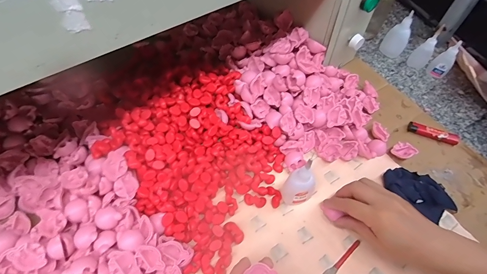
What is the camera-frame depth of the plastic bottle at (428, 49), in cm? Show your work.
Edges: (445, 25), (406, 64)
Real size across the line of sight ≈ 10.6 cm
Size in the image = sqrt((445 - 406)^2 + (64 - 25)^2) = 55 px
Focal length ≈ 270 px
Distance = focal length * real size / size in the image = 270 * 10.6 / 55 = 52.0 cm
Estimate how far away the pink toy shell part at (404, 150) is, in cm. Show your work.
Edges: (390, 151), (419, 151)
Real size across the line of sight ≈ 4.6 cm
Size in the image = 419 - 390 = 29 px
Distance = focal length * real size / size in the image = 270 * 4.6 / 29 = 42.8 cm
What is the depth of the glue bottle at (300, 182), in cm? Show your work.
Edges: (314, 154), (286, 204)
Real size across the line of sight ≈ 7.4 cm
Size in the image = sqrt((314 - 286)^2 + (204 - 154)^2) = 57 px
Distance = focal length * real size / size in the image = 270 * 7.4 / 57 = 35.1 cm
